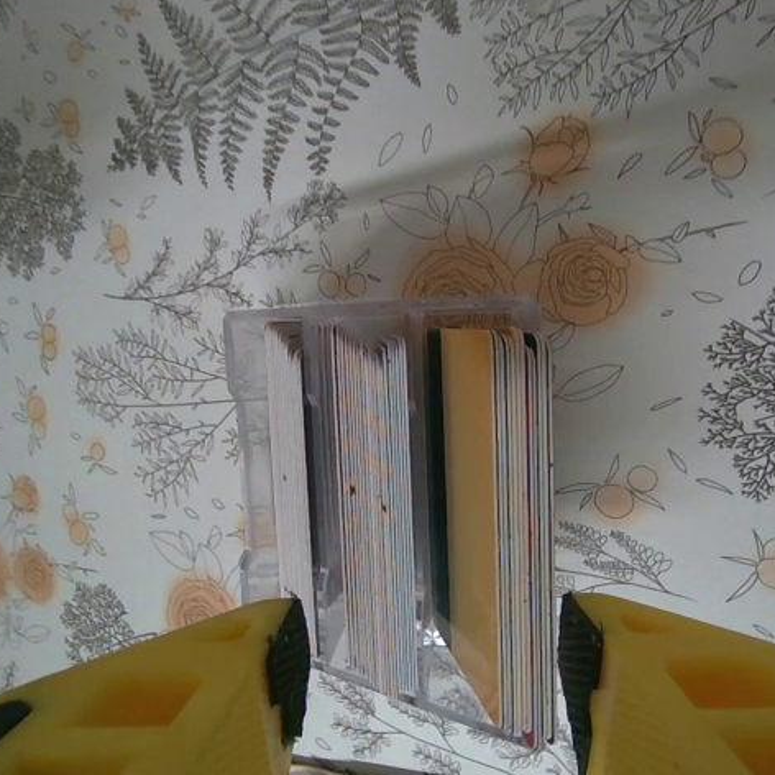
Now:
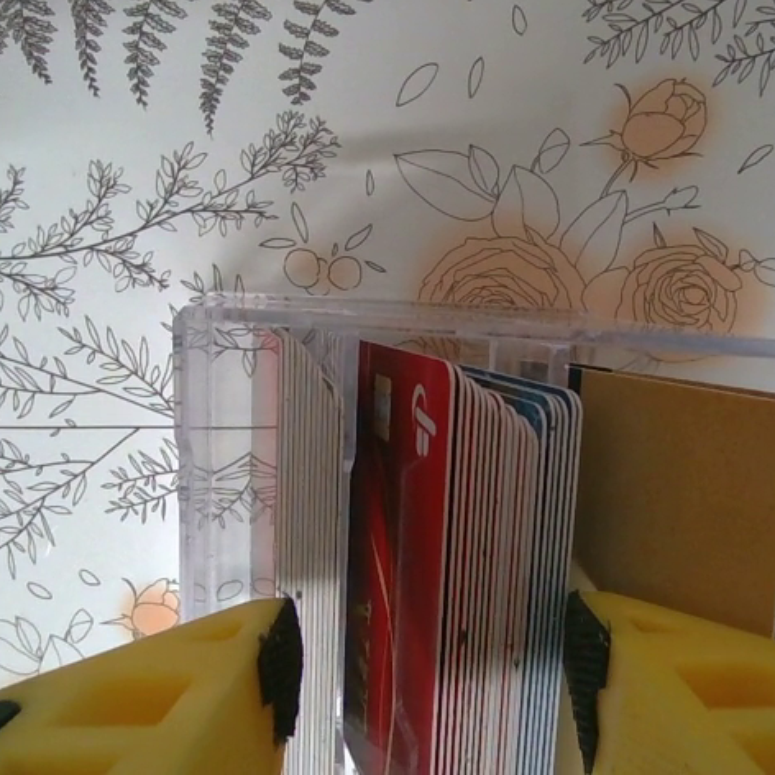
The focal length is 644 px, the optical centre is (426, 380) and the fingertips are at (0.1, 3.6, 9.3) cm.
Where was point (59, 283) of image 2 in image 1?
[192, 309]
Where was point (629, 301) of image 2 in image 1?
[546, 284]
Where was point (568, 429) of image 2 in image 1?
[398, 362]
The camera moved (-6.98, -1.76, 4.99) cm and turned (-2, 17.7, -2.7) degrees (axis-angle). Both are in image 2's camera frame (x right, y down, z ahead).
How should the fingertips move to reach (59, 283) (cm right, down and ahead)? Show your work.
Same point in image 1: (192, 309)
Lens distortion: small
Corrected for the turn = (192, 309) rotated by (2, -17.7, 2.7) degrees = (-68, 252)
Parallax in x = -68 - 59 = -127 px
Pixels from centre = -68 - 426 = -494 px
Depth = (focal length * move right - pixels from centre * move ahead) / parallax = (644 * (-6.98) - (-494) * 4.99) / (-127) = (-4495.12 - (-2465.06)) / (-127) = -2030.06 / (-127) = 16.0 cm
Right of the camera = (x - centre x) * depth / focal length = (59 - 426) * 16.0 / 644 = -9.1 cm
Down from the camera = (y - centre y) * depth / focal length = (283 - 380) * 16.0 / 644 = -2.4 cm
From the fingertips = (right, down, depth) - fingertips = (-9.1, -2.4, 16.0) - (0.1, 3.6, 9.3) = (-9.2, -6.0, 6.7) cm
Between the fingers? no
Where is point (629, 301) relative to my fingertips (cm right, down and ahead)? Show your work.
Same point in image 1: (546, 284)
Lens distortion: small
Corrected for the turn = (546, 284) rotated by (2, -17.7, 2.7) degrees = (350, 263)
Parallax in x = 350 - 629 = -279 px
Pixels from centre = 350 - 426 = -76 px
Depth = (focal length * move right - pixels from centre * move ahead) / parallax = (644 * (-6.98) - (-76) * 4.99) / (-279) = (-4495.12 - (-379.24)) / (-279) = -4115.88 / (-279) = 14.8 cm
Right of the camera = (x - centre x) * depth / focal length = (629 - 426) * 14.8 / 644 = 4.7 cm
Down from the camera = (y - centre y) * depth / focal length = (301 - 380) * 14.8 / 644 = -1.8 cm
From the fingertips = (right, down, depth) - fingertips = (4.7, -1.8, 14.8) - (0.1, 3.6, 9.3) = (4.6, -5.4, 5.5) cm
Between the fingers? no
